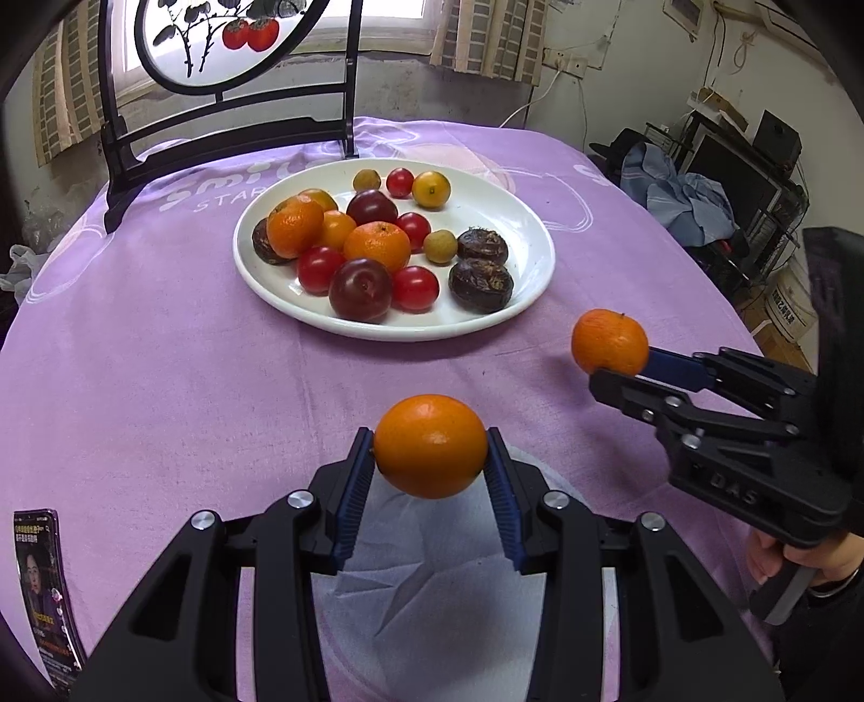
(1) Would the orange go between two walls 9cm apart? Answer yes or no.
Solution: yes
